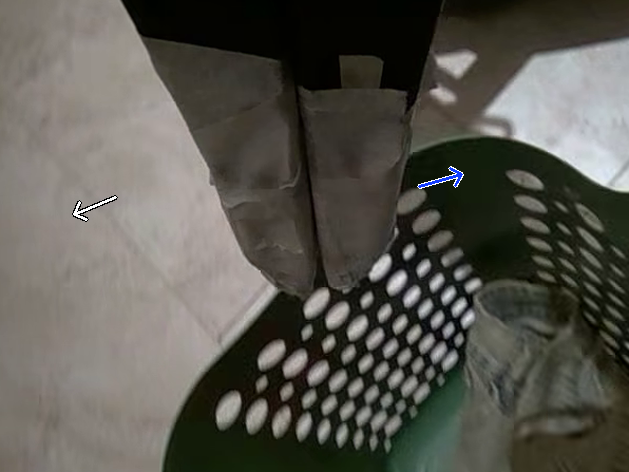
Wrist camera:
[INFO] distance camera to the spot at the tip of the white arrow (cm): 84.7
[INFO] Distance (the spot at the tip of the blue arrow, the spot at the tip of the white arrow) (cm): 60.9
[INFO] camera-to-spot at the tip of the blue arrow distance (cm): 36.3
